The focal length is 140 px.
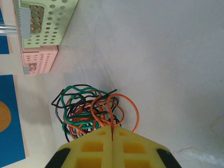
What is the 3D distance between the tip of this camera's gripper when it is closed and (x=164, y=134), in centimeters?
4.7

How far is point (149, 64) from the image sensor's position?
0.12 m

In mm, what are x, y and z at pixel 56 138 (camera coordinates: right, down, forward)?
(-250, 245, 616)

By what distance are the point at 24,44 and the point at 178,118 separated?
0.31 metres

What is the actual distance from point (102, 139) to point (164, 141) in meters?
0.07

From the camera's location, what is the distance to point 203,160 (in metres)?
0.09

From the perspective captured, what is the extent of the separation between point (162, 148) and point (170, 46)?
69mm

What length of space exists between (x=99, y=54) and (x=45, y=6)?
0.11 meters

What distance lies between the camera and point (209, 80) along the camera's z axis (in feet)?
0.26

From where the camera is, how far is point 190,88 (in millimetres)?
90

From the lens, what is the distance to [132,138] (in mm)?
74

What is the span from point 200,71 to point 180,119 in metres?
0.04

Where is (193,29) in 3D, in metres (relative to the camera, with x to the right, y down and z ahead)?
(0.050, -0.034, 0.084)

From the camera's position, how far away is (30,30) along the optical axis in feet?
0.79

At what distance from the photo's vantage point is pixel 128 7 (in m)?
0.13

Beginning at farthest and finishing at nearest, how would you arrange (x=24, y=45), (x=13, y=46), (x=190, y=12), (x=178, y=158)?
(x=13, y=46)
(x=24, y=45)
(x=178, y=158)
(x=190, y=12)

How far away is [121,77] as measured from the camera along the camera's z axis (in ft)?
0.50

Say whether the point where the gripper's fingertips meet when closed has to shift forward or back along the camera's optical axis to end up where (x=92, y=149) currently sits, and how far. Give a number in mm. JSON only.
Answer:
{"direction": "back", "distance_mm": 21}

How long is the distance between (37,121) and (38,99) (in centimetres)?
11.2

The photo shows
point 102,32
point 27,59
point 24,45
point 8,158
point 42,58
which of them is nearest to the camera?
point 102,32

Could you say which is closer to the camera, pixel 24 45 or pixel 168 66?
pixel 168 66

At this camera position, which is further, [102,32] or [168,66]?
[102,32]

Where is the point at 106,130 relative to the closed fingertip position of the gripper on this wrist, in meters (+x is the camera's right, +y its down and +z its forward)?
(-0.004, -0.005, -0.011)

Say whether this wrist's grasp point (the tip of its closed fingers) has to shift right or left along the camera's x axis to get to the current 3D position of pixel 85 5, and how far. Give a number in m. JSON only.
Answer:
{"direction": "left", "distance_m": 0.040}

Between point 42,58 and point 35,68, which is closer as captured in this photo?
point 42,58

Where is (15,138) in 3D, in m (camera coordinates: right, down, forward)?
(-0.452, 0.257, 0.643)

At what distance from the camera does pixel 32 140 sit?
677mm
